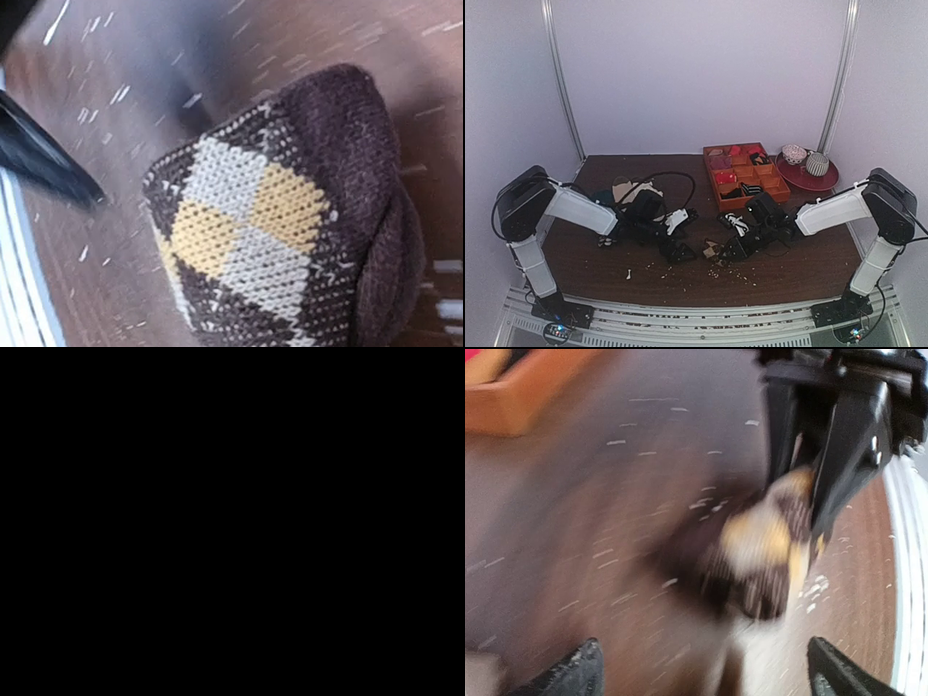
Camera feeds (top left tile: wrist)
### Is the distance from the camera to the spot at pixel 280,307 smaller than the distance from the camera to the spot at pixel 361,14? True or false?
True.

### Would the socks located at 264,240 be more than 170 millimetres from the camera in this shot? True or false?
False.

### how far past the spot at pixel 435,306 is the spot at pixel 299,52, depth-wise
The distance from the camera to the spot at pixel 299,52 minus the distance to the spot at pixel 435,306 comes out to 39 millimetres.

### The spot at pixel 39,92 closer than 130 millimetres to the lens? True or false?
False.

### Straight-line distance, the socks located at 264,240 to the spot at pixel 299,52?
The distance of the socks located at 264,240 from the spot at pixel 299,52 is about 89 millimetres.

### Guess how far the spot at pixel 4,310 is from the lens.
The spot at pixel 4,310 has a depth from the camera of 276 millimetres.

